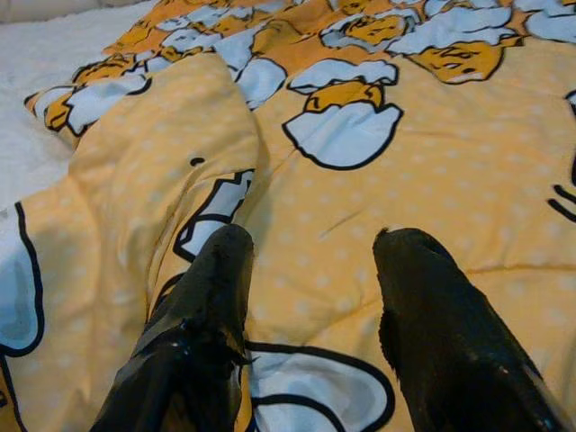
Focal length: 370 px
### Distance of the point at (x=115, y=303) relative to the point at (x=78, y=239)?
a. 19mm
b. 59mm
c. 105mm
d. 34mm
c

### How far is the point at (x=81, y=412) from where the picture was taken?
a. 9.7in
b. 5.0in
a

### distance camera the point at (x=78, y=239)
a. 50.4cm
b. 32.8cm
b

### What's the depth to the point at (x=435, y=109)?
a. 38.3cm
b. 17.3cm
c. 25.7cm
a

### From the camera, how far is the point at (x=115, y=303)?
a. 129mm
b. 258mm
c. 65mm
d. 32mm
b

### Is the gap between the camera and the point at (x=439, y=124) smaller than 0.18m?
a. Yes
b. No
b

